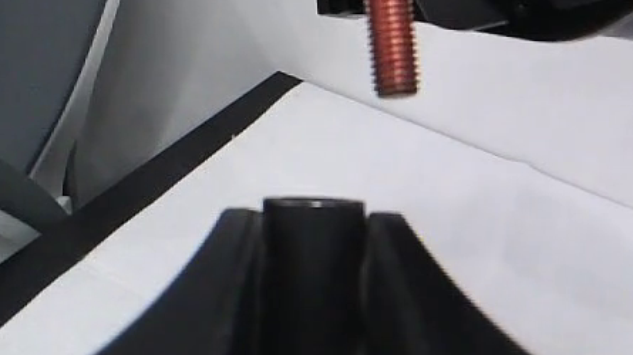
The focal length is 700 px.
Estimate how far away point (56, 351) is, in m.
0.463
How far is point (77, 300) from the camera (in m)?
0.501
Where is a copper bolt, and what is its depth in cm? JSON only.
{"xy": [389, 7], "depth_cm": 13.5}
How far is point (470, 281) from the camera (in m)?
0.576
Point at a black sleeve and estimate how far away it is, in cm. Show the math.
Location: (309, 331)
Edge pixels: (261, 308), (361, 312)
Size in the image = sqrt((361 - 261)^2 + (312 - 308)^2) = 100 px
Real size ≈ 1.5 cm
Distance = focal length * real size / size in the image = 700 * 1.5 / 100 = 10.5 cm
